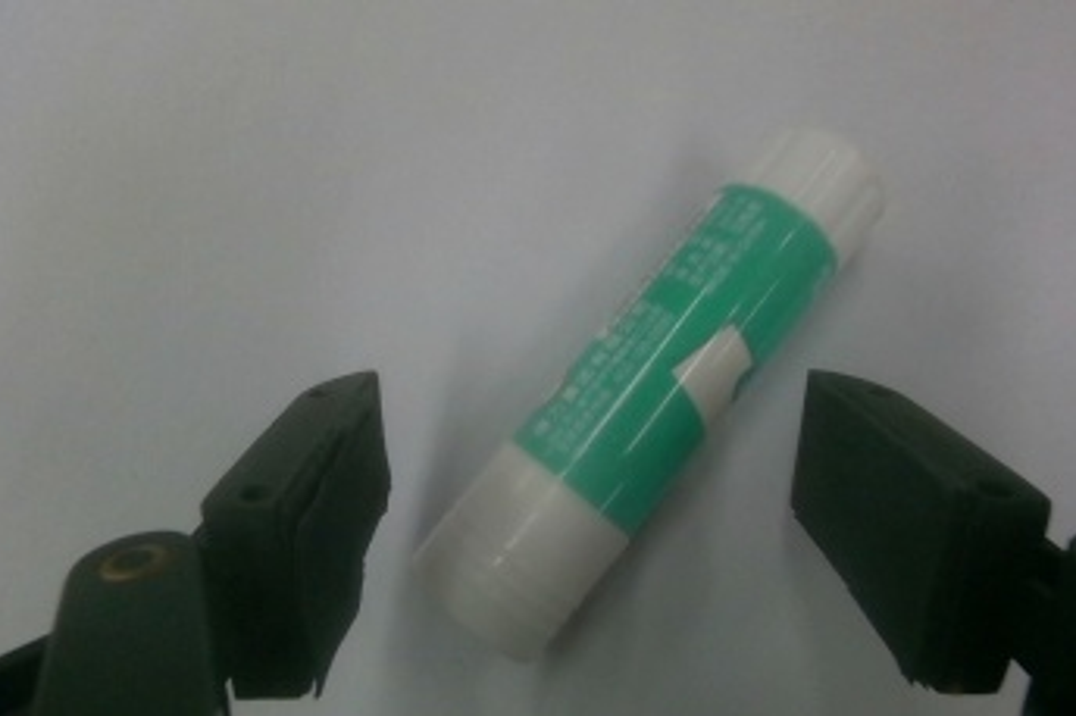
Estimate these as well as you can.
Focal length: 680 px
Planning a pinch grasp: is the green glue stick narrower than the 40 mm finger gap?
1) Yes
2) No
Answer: 1) Yes
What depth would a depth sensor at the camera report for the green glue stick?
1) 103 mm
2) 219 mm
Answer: 1) 103 mm
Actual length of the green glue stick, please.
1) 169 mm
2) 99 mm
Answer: 2) 99 mm
